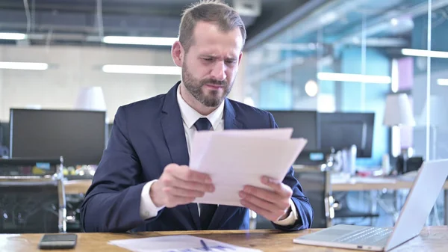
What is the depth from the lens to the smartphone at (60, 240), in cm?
139.6
